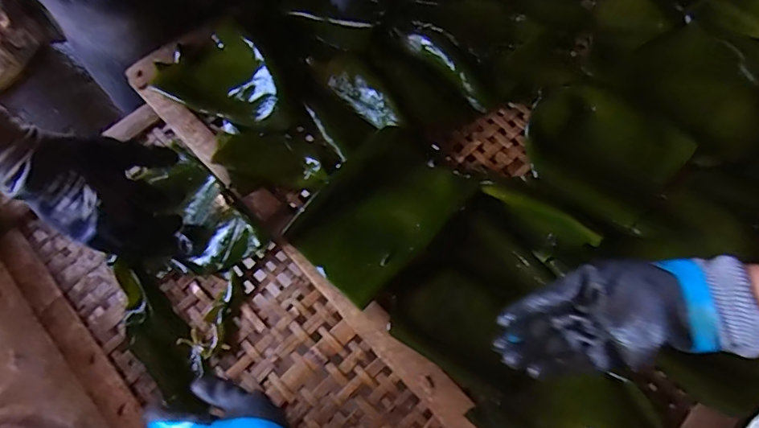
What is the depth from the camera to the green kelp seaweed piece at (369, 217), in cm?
54.8
